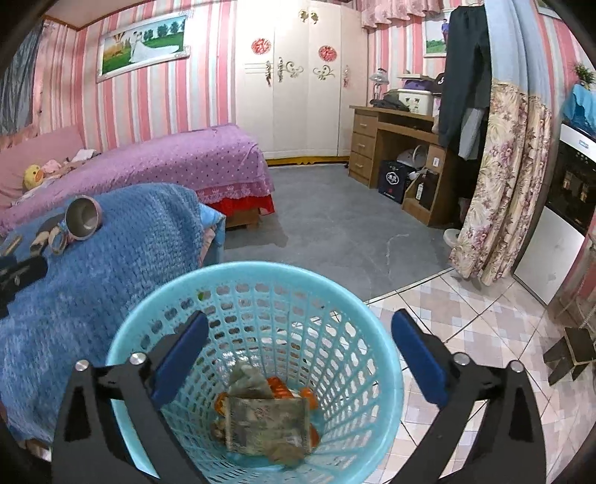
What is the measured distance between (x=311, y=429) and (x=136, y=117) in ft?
10.881

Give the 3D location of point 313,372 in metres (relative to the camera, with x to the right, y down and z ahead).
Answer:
(0.022, 0.185, 0.294)

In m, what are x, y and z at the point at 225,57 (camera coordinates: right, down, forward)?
(-0.905, -2.328, 2.037)

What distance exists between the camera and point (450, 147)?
1027 mm

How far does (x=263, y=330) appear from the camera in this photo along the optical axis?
29.4 cm

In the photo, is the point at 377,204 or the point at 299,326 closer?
the point at 299,326

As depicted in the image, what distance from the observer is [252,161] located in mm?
1030

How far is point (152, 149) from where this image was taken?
1.190 meters

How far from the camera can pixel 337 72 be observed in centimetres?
206.3

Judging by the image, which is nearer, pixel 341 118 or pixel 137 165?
pixel 137 165

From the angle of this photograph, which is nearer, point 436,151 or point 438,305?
point 438,305

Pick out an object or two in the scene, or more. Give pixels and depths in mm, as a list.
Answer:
- light-blue basket (384, 372): 154 mm

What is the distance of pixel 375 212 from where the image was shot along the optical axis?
1.550 metres

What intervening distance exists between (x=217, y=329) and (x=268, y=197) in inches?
37.08

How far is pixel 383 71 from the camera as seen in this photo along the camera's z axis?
5.116 ft

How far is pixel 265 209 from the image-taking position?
1.180 meters

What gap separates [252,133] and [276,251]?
1.650m

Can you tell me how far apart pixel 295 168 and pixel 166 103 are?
1.884 meters
